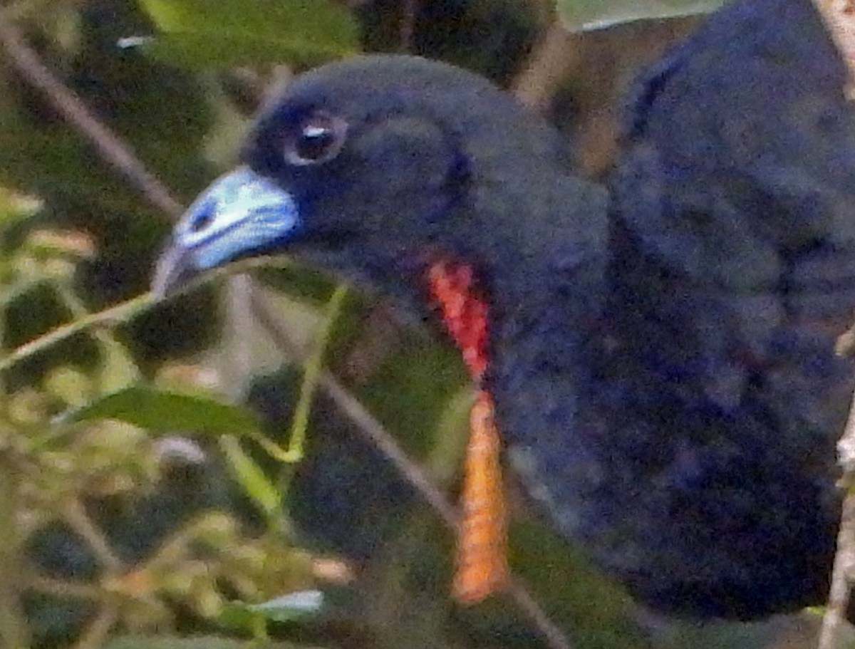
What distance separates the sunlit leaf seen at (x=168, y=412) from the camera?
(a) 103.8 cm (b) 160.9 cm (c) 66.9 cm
(c)
